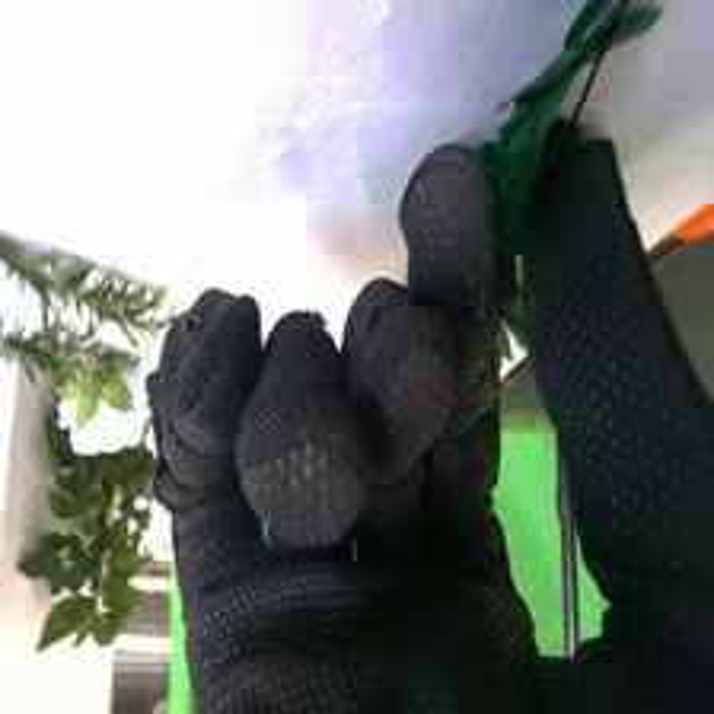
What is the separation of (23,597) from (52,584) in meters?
0.150

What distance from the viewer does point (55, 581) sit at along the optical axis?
244.8cm

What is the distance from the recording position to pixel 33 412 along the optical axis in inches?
95.47

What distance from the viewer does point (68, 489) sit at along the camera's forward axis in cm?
247.4

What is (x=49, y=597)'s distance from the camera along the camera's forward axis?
255.2 centimetres

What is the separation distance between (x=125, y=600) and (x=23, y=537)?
66.2 cm

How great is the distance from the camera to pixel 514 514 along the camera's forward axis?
1.298 meters

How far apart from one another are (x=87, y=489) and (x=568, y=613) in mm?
2988

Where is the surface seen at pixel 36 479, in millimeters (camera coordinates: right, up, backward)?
(-2220, -483, -2447)

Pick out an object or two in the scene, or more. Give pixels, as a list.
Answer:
- green leafy stem [524,157]

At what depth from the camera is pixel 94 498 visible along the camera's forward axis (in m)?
2.511

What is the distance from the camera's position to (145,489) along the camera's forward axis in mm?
2783

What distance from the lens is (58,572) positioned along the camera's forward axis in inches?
96.92

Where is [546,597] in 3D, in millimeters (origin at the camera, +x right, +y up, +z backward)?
(659, -485, -1267)
